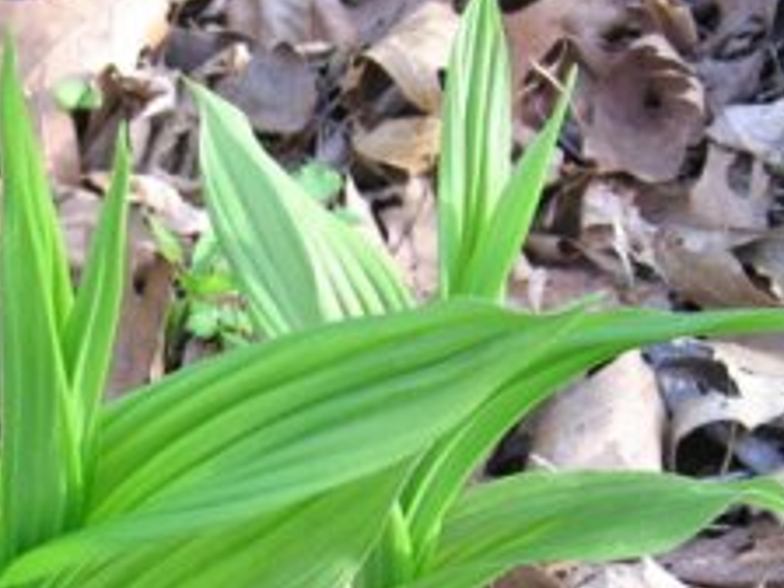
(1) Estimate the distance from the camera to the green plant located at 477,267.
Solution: approx. 22.1 inches
